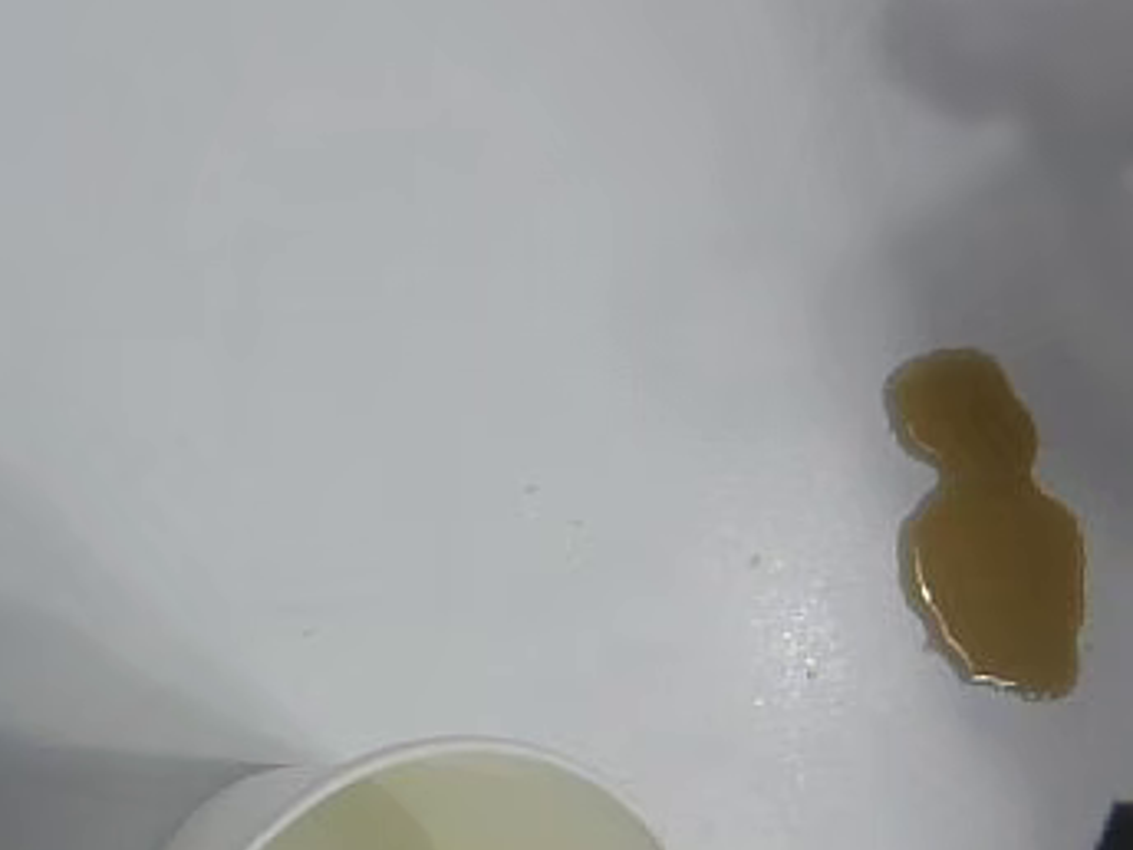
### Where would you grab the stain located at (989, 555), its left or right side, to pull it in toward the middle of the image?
left

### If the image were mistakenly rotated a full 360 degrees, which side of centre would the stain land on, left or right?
right

